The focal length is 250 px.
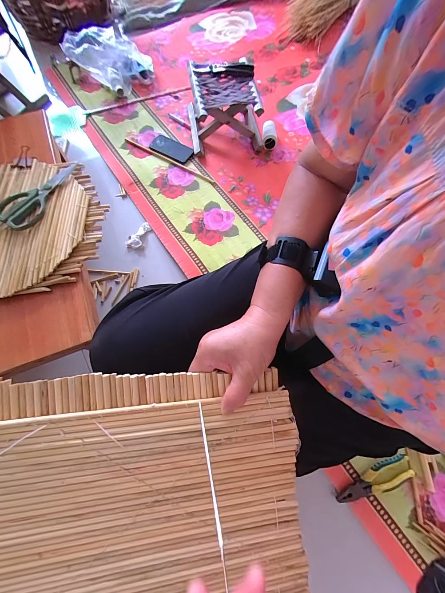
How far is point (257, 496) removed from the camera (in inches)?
10.74

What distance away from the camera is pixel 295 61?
1125 mm

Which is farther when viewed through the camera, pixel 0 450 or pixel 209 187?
pixel 209 187

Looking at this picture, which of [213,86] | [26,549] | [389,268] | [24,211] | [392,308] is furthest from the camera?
[213,86]

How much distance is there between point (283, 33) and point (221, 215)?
100.2 centimetres

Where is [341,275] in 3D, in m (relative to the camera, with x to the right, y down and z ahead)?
(0.114, -0.020, 0.242)

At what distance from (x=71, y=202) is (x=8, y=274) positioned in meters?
0.197

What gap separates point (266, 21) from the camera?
1.138 meters

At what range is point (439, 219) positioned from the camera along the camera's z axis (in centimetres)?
16.0

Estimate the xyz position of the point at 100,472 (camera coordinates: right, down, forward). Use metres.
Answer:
(-0.122, 0.176, 0.253)

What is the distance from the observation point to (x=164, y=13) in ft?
3.700

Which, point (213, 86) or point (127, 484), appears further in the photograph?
point (213, 86)

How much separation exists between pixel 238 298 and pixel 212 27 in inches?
56.52

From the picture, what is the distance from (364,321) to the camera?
0.252m

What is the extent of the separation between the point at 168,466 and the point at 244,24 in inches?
66.03

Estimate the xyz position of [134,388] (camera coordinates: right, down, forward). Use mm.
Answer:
(-92, 96, 263)

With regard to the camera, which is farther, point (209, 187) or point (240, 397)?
point (209, 187)

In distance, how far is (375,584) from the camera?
551 mm

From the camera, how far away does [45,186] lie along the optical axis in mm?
554

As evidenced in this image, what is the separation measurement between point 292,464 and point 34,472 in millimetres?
261

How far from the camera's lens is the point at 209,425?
0.869 feet

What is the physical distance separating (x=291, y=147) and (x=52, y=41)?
1138mm

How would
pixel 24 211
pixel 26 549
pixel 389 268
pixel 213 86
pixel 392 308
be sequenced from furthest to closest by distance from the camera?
pixel 213 86 → pixel 24 211 → pixel 26 549 → pixel 392 308 → pixel 389 268
